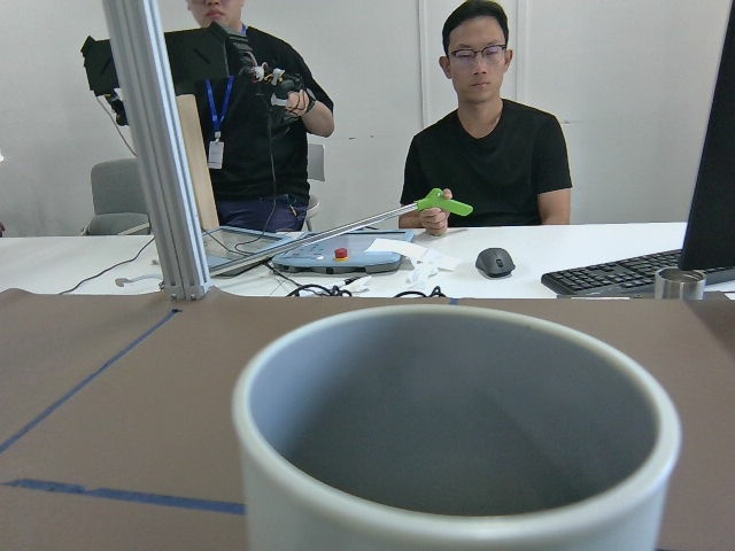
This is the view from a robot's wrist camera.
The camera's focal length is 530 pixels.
the surface at [175, 467] distance from lens:
45.6 cm
depth separation the surface at [123, 511] to the surface at [456, 289]:
59.2 cm
estimated depth of the surface at [124, 99]:
70.2 cm
which farther the surface at [583, 78] or the surface at [273, 263]:
the surface at [583, 78]
